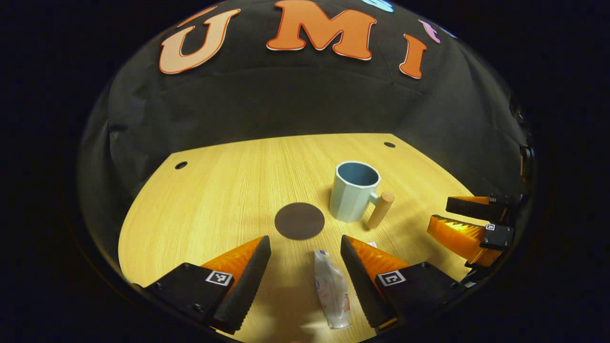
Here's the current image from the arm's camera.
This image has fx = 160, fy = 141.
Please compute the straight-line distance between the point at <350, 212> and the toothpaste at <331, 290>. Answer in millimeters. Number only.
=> 128
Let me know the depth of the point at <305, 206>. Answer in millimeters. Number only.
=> 250
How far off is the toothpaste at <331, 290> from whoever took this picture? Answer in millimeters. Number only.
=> 128
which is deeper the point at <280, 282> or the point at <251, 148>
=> point at <251, 148>
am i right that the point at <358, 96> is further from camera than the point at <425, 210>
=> Yes.
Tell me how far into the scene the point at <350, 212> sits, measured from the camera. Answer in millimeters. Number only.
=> 211
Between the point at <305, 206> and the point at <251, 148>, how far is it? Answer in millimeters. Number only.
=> 288
